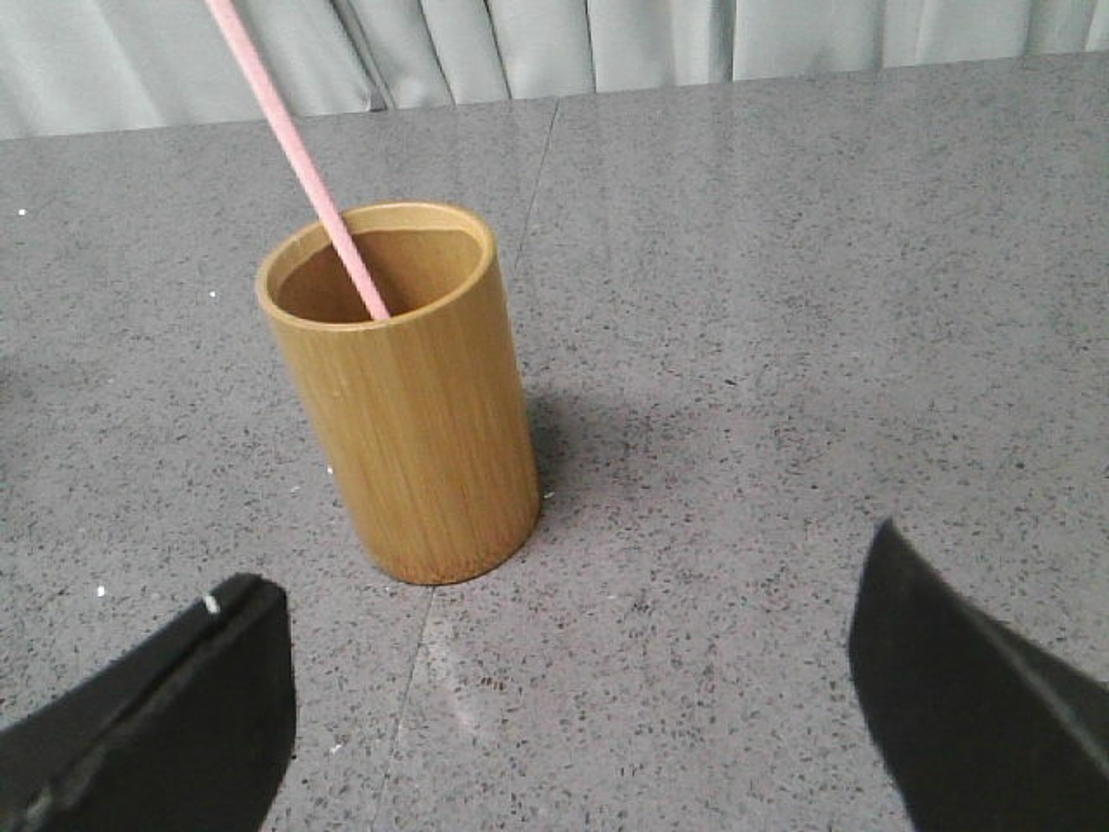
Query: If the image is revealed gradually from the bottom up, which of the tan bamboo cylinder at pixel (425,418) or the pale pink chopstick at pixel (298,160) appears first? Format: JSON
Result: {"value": "the tan bamboo cylinder"}
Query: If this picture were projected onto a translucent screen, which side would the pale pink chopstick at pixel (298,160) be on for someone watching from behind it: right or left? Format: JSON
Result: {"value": "right"}
